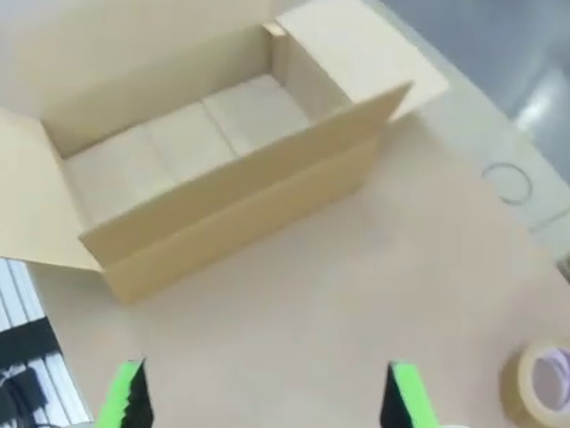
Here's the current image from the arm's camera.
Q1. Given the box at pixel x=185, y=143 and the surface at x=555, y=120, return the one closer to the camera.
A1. Closer: the box at pixel x=185, y=143

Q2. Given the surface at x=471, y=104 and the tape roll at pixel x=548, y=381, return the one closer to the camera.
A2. Closer: the tape roll at pixel x=548, y=381

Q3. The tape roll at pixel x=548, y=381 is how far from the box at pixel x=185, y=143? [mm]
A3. Somewhere around 577 mm.

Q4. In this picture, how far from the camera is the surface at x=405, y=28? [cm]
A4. I'd estimate 222.1 cm.

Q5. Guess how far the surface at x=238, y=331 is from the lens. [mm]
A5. Roughly 563 mm from the viewpoint.

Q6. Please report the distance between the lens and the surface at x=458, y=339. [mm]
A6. Looks like 569 mm.

